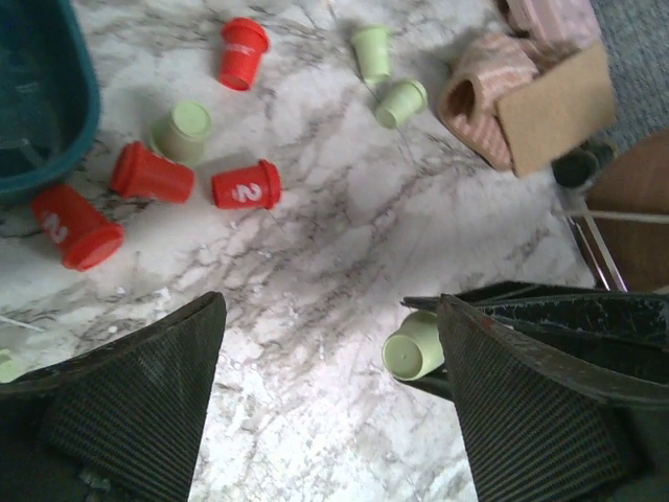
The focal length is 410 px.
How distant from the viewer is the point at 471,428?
0.365 feet

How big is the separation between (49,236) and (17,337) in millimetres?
58

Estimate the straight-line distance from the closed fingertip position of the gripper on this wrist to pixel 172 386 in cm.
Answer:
6.2

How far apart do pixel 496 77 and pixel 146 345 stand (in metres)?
0.402

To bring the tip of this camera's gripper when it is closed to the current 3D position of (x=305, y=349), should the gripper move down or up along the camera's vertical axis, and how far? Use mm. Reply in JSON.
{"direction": "down", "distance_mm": 55}

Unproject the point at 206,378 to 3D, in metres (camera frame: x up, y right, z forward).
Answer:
(-0.038, -0.039, 0.125)

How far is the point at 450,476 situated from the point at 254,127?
0.340 meters

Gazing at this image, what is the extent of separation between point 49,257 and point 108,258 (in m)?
0.030

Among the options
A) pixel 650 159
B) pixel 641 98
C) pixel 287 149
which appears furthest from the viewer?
pixel 641 98

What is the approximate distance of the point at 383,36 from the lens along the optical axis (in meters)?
0.365

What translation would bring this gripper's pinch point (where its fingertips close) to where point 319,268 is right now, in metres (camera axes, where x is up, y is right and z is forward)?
(0.005, -0.006, 0.178)

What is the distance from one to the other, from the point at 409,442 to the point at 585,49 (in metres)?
0.458

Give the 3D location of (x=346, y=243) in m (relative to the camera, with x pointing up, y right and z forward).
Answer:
(0.008, 0.010, 0.345)

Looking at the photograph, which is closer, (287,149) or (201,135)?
(201,135)

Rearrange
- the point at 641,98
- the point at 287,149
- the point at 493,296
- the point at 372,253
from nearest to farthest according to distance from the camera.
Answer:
1. the point at 493,296
2. the point at 287,149
3. the point at 372,253
4. the point at 641,98

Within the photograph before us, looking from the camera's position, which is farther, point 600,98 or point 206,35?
point 600,98

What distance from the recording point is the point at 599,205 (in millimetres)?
480

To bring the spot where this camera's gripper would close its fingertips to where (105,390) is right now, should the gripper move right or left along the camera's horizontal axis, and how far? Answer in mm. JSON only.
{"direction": "left", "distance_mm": 33}

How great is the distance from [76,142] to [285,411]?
0.212 m

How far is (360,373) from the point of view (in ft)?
1.080

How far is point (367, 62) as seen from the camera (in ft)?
1.215

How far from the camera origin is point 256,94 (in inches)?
12.87

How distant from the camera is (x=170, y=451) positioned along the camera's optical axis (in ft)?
0.323

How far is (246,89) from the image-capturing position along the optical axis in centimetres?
31.3

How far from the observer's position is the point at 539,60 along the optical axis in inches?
18.79

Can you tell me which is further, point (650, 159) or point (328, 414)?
point (650, 159)

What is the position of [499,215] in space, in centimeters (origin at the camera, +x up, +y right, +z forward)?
(4.1, 18.4, 45.6)
